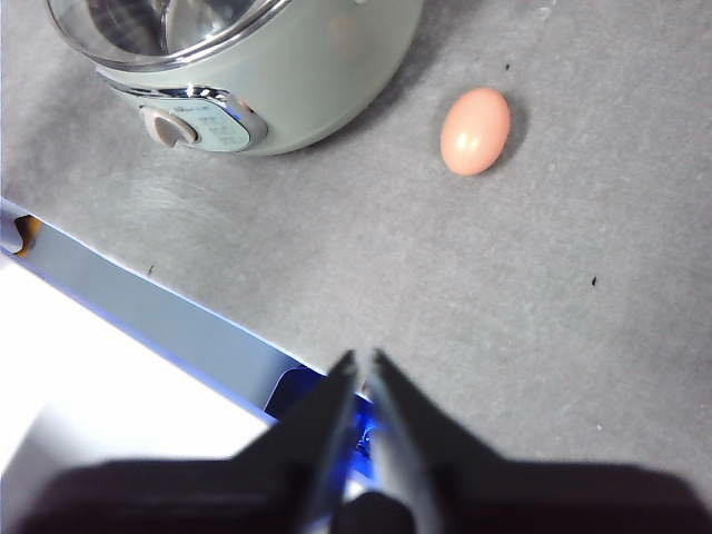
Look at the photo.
Making a two-panel strip of the lid located at (125, 33) and the egg located at (475, 127) arranged as they are in the photo, which panel goes on the left, the lid located at (125, 33) or the egg located at (475, 127)?
[A] the egg
[B] the lid
Answer:
B
Printing this photo line by line beginning at the top, would the lid located at (125, 33) start printing later than the egg located at (475, 127)?
[A] yes
[B] no
Answer:
B
Making a two-panel strip of the lid located at (125, 33) and the egg located at (475, 127) arranged as they are in the photo, which panel goes on the right, the lid located at (125, 33) or the egg located at (475, 127)?
[A] the egg
[B] the lid
Answer:
A
